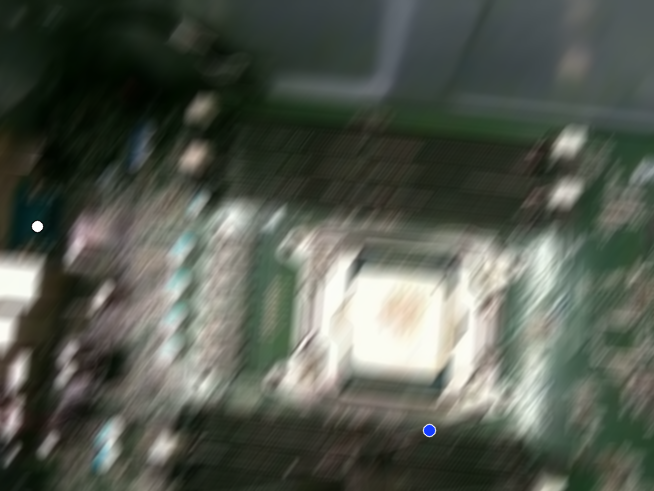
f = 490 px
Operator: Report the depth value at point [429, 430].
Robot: 19.6 cm
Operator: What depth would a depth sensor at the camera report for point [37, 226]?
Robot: 20.6 cm
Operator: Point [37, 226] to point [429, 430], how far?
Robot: 18.2 cm
